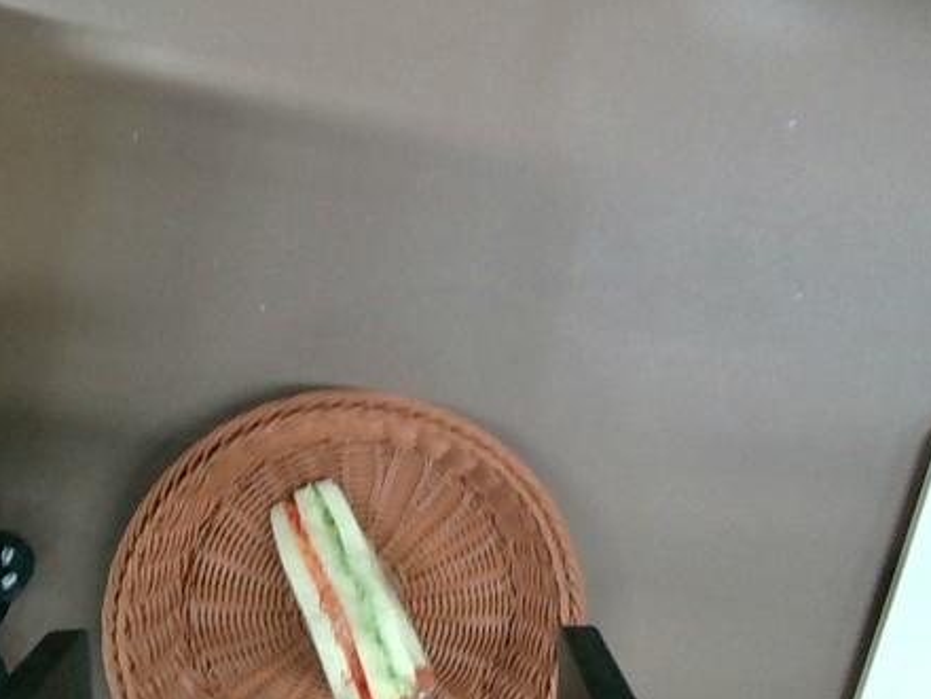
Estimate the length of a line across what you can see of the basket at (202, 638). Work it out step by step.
Real span ≈ 29.0 cm
Edges: (106, 597), (582, 597)
Span in pixels = 582 - 106 = 476 px
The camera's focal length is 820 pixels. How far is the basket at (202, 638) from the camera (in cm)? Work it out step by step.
Depth = focal length * real span / span in pixels = 820 * 29.0 / 476 = 50.0 cm
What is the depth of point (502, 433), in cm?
56.3
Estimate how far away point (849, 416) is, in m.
0.59
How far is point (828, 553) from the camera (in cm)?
58.9
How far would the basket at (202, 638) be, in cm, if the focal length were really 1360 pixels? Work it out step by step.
Depth = focal length * real span / span in pixels = 1360 * 29.0 / 476 = 82.9 cm
